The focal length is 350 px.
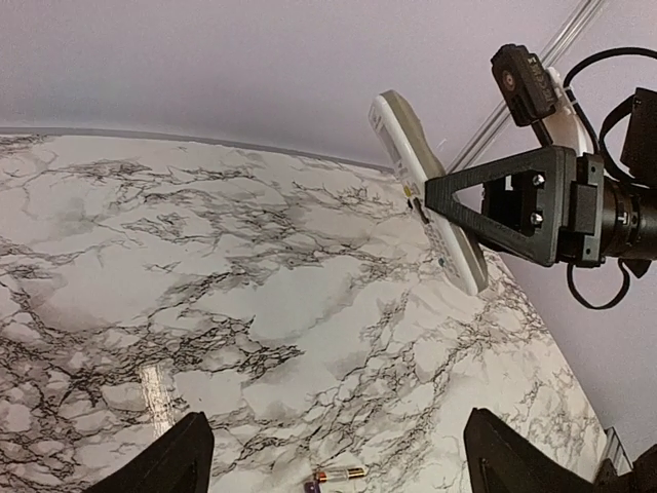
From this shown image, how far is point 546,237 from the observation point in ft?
0.526

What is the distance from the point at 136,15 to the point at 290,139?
1.063 feet

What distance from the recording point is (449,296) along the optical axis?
0.503m

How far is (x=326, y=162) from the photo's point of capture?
58.3 centimetres

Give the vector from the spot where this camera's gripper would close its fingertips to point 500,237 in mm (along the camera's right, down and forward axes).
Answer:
(87, -62, 78)

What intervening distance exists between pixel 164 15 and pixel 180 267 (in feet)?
0.997

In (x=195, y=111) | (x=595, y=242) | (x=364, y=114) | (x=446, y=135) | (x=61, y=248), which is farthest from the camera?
(x=446, y=135)

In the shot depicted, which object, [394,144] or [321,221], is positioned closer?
[394,144]

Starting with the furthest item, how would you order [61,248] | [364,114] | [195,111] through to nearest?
[364,114] → [195,111] → [61,248]

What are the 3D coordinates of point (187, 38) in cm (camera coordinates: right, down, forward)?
(-18.6, -27.1, 35.3)

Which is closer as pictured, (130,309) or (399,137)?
(399,137)

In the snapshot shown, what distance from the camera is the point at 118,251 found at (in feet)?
0.934

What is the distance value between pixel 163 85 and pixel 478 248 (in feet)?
1.414

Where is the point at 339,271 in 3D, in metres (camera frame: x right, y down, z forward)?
(0.005, 0.022, 0.418)

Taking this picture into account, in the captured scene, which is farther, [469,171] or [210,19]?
[210,19]

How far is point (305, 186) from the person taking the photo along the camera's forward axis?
0.504 m

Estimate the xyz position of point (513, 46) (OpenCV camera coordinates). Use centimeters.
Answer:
(11.7, -13.5, 17.8)

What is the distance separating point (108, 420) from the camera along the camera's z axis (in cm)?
19.3

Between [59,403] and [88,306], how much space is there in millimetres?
86

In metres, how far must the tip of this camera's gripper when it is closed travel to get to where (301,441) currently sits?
0.197

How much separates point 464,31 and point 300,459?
67.7 cm

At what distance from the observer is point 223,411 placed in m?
0.245

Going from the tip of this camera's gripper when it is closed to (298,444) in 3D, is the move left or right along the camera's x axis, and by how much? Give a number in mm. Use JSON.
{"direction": "left", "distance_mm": 31}

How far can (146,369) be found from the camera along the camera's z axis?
0.234 metres

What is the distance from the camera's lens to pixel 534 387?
46.6 centimetres

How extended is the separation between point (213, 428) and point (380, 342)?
0.680 ft

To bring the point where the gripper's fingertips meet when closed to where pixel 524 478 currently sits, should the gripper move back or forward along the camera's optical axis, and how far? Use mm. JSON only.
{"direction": "back", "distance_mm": 36}
